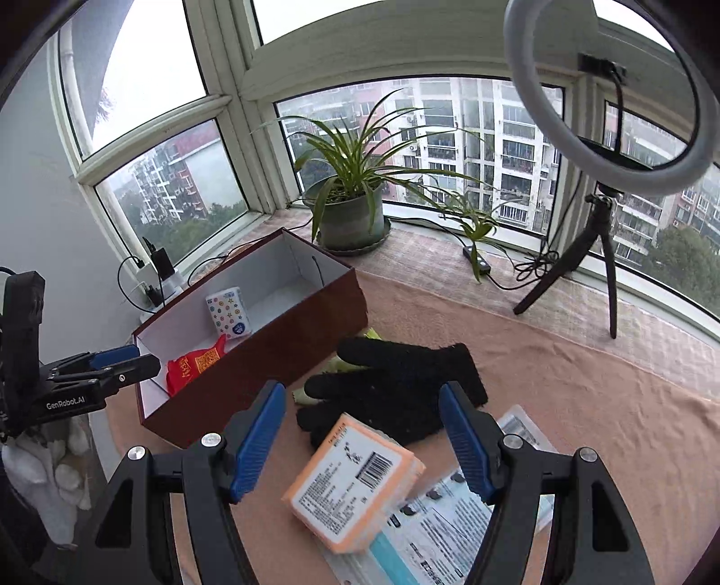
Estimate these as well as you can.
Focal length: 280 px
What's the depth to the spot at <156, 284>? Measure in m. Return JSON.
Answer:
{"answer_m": 0.488}
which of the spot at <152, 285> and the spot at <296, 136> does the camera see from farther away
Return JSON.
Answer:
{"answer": "spot at <296, 136>"}
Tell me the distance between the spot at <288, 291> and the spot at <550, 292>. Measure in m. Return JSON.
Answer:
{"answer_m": 0.439}
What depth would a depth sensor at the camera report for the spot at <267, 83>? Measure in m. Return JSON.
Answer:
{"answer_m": 0.429}
